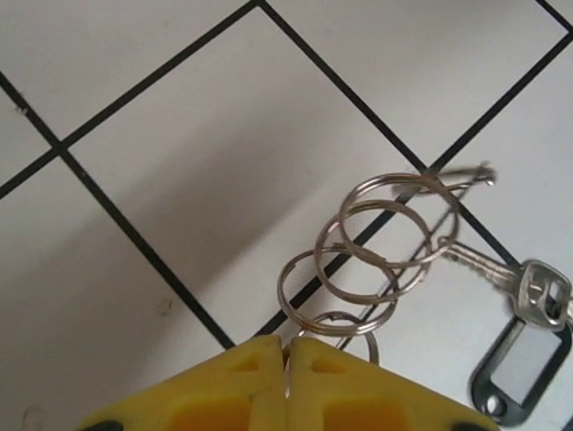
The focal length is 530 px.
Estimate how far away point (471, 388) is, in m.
0.19
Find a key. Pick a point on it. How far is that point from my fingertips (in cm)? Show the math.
Where the fingertips would meet: pixel (282, 366), depth ≈ 9.4 cm
Key: pixel (539, 291), depth ≈ 19.9 cm
Ahead = object depth - fingertip depth = 19.9 - 9.4 = 10.5 cm
Right of the fingertips ≈ 9.9 cm
Down from the fingertips ≈ 1.0 cm
Distance = sqrt(ahead^2 + right^2 + down^2) = sqrt(10.5^2 + 9.9^2 + 1.0^2) = 14.5 cm
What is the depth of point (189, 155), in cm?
19.9
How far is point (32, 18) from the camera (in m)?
0.21
